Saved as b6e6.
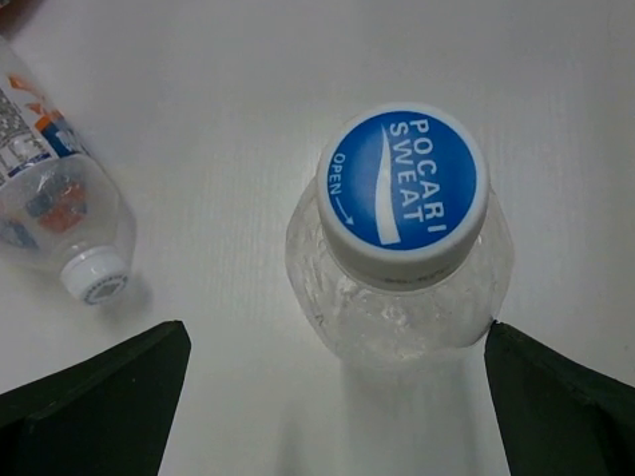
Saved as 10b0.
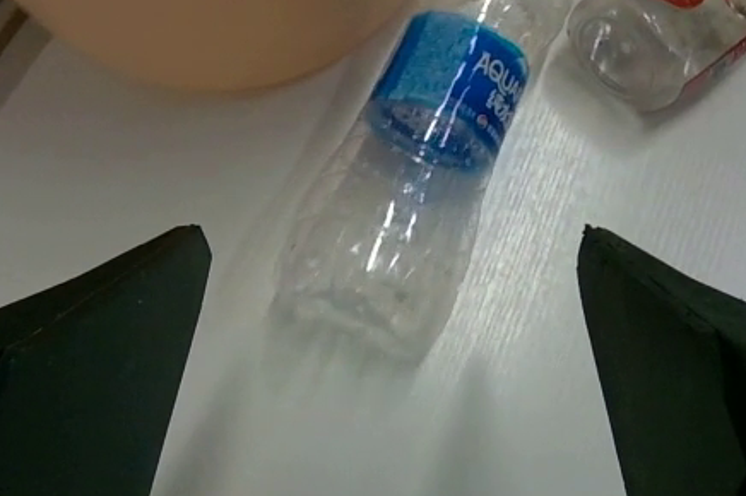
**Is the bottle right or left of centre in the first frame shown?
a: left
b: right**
a

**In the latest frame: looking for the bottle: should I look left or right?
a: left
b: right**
b

